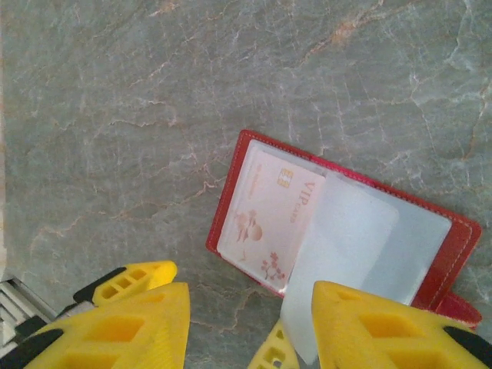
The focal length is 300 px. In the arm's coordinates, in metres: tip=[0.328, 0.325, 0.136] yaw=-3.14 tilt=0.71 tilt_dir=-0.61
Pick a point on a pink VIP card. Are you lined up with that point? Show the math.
Pink VIP card: pixel (274, 201)
Spot straight below the gripper: (351, 230)
Gap right in the image ≈ -0.056 m
Gap up in the image ≈ 0.013 m
Image right, in the arm's axes = (cos(yaw), sin(yaw)) = (cos(-3.14), sin(-3.14)) = (-1.000, -0.002)
Image up, in the arm's axes = (-sin(yaw), cos(yaw)) = (0.002, -1.000)
Move = gap right × image right + gap up × image up = -0.056 × (-1.000, -0.002) + 0.013 × (0.002, -1.000) = (0.056, -0.013) m
New position = tip + move = (0.328, 0.325) + (0.056, -0.013) = (0.384, 0.312) m
Distance to move = √(0.056² + (-0.013)²) = 0.057 m
Lined up (within 0.02 m)? 0.057 ≥ 0.02, so no
